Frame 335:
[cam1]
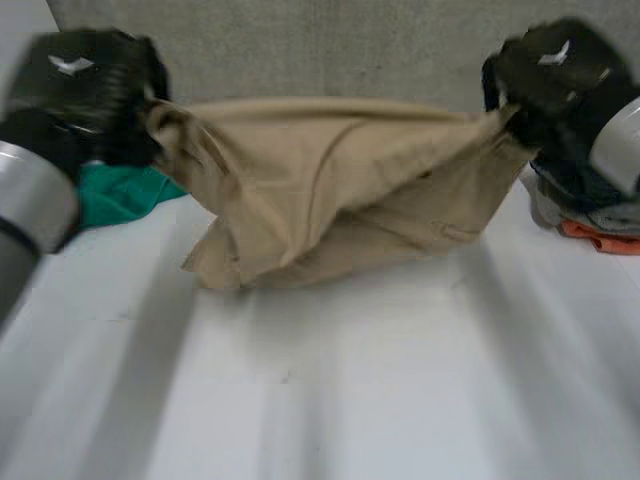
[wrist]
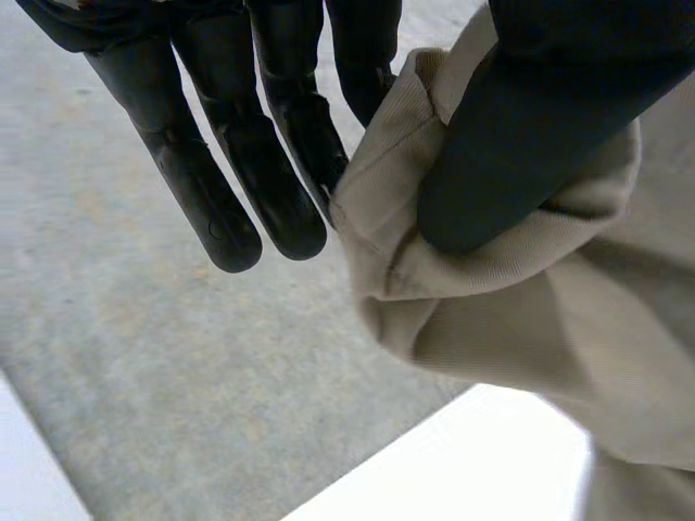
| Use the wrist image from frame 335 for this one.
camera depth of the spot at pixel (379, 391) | 73.0 cm |
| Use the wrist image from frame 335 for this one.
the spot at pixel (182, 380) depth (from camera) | 66.8 cm |
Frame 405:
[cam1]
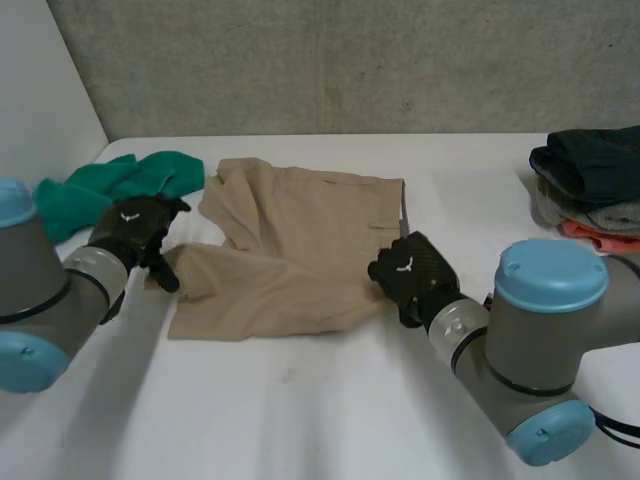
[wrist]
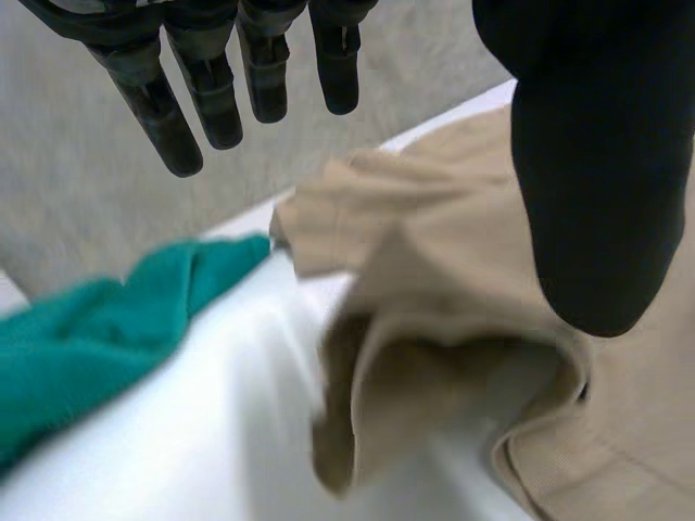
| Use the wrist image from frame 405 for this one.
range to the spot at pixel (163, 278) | 37.4 cm |
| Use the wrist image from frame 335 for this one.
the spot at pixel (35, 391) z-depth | 62.8 cm |
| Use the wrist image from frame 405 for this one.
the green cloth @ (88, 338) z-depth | 30.7 cm |
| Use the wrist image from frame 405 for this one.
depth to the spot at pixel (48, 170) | 54.4 cm |
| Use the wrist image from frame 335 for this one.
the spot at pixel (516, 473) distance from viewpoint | 54.8 cm |
